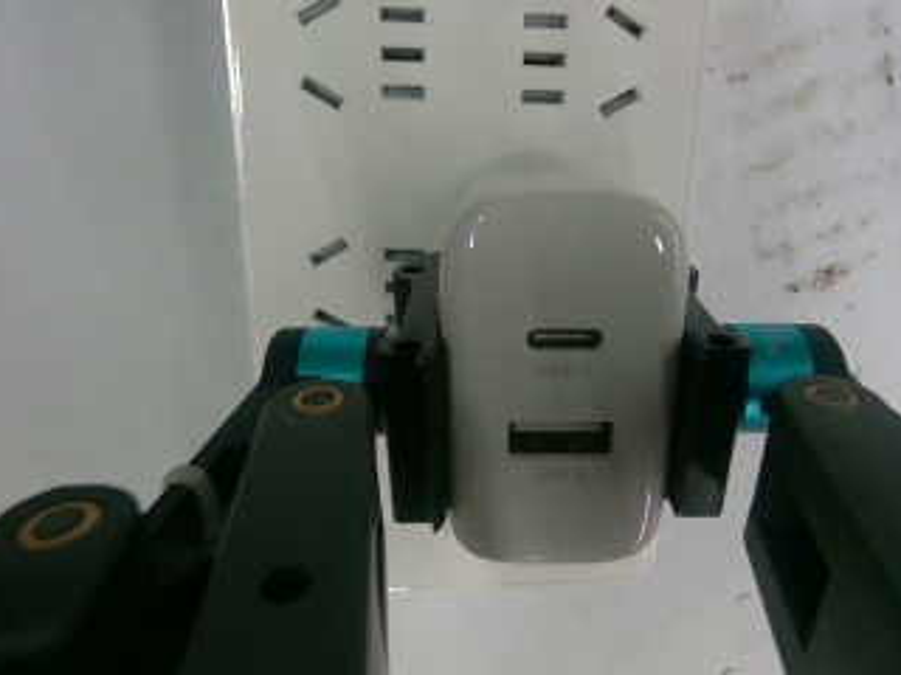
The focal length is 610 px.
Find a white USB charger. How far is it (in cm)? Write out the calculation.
Position in the image: (556, 381)
Edges: (563, 189), (563, 563)
Span in pixels = 563 - 189 = 374 px
Actual span ≈ 5.5 cm
Depth = focal length * actual span / span in pixels = 610 * 5.5 / 374 = 9.0 cm
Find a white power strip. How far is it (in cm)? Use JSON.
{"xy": [457, 127], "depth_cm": 11.1}
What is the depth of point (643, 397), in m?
0.085
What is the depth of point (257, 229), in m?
0.113
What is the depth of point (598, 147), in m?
0.113
